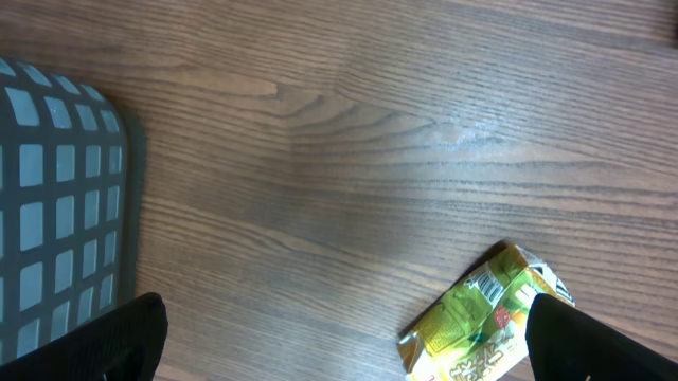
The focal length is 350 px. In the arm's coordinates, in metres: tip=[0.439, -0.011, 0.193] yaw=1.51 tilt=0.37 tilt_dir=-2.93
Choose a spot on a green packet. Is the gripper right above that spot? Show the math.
Green packet: pixel (462, 345)
Going straight down, the gripper lands at: (362, 207)
Gap right in the image ≈ 0.078 m
Gap up in the image ≈ -0.096 m
Image right, in the arm's axes = (cos(yaw), sin(yaw)) = (cos(1.51), sin(1.51)) = (0.061, 0.998)
Image up, in the arm's axes = (-sin(yaw), cos(yaw)) = (-0.998, 0.061)
Move = gap right × image right + gap up × image up = 0.078 × (0.061, 0.998) + (-0.096) × (-0.998, 0.061) = (0.101, 0.072) m
New position = tip + move = (0.439, -0.011) + (0.101, 0.072) = (0.540, 0.061) m
Length of the move = √(0.101² + 0.072²) = 0.124 m
Lined up (within 0.02 m)? 0.124 ≥ 0.02, so no
